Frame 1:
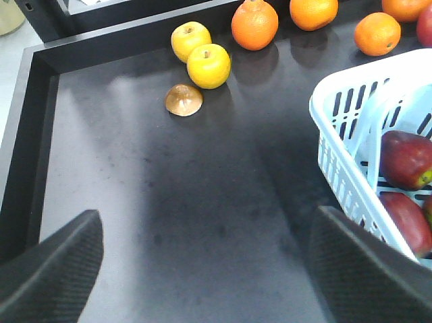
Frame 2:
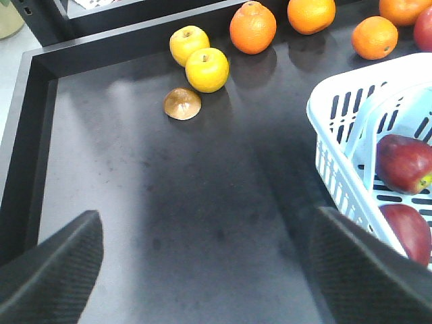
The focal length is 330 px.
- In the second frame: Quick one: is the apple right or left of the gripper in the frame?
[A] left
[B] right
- B
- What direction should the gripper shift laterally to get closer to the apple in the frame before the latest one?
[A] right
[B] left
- A
